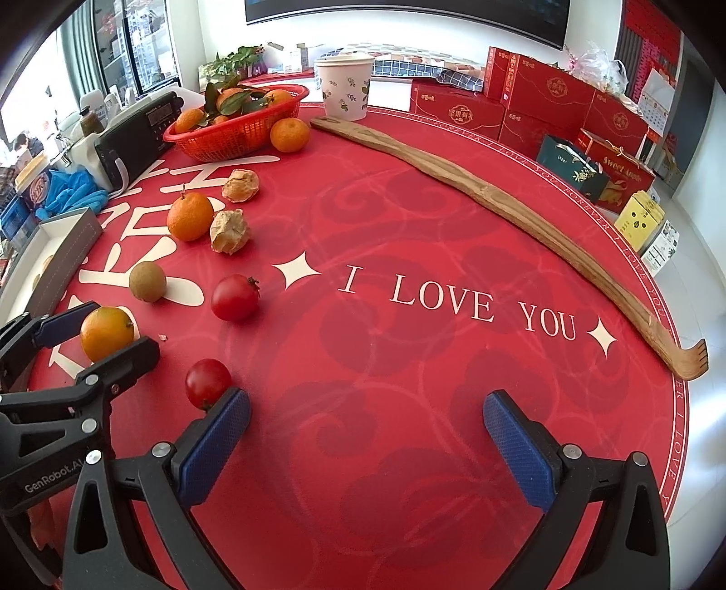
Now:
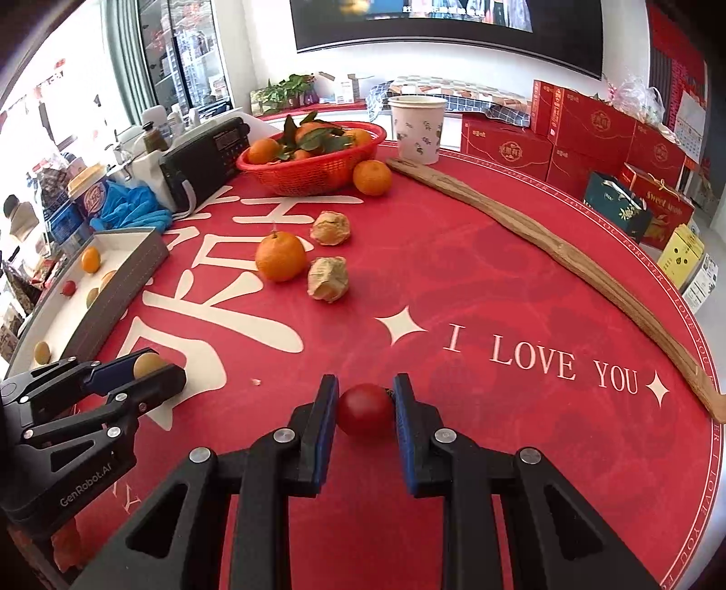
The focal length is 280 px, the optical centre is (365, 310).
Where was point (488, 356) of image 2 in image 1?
[388, 296]
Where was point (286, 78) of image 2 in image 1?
[235, 51]
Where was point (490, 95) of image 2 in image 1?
[442, 61]
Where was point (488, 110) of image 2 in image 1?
[439, 75]
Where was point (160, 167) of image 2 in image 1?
[95, 148]
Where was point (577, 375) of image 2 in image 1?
[497, 317]
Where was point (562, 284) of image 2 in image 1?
[484, 225]
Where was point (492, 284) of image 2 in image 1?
[400, 226]
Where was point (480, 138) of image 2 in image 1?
[428, 101]
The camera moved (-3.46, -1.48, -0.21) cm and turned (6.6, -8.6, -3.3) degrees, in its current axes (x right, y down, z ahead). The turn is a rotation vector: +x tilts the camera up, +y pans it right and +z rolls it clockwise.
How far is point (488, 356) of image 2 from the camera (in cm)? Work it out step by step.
In image 1: (388, 296)
Lens distortion: too large to triangulate
Depth by eye ≈ 14.2 cm
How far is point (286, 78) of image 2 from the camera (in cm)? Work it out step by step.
In image 1: (235, 51)
Lens distortion: too large to triangulate
Depth by eye ≈ 139.0 cm
